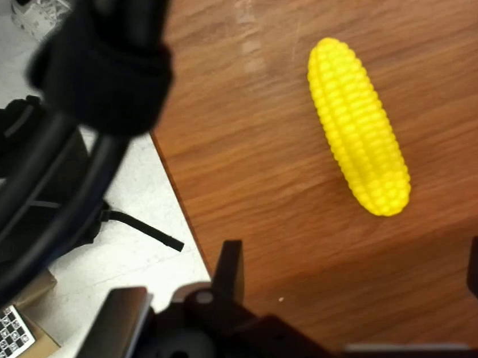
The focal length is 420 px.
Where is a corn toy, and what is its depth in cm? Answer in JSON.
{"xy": [359, 128], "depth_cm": 19.9}
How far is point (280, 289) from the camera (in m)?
0.25
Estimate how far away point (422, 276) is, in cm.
23.5
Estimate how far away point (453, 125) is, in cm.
21.8
